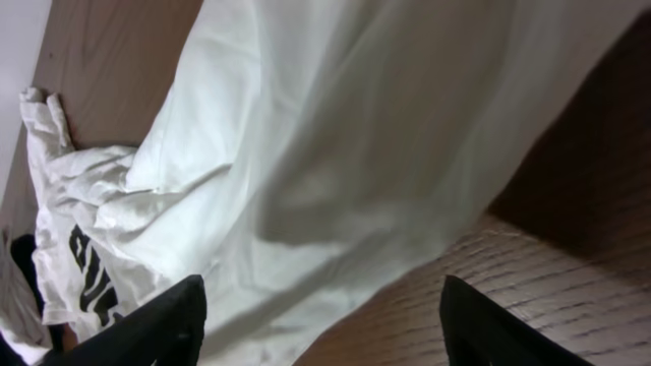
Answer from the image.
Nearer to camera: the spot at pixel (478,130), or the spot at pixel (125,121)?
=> The spot at pixel (478,130).
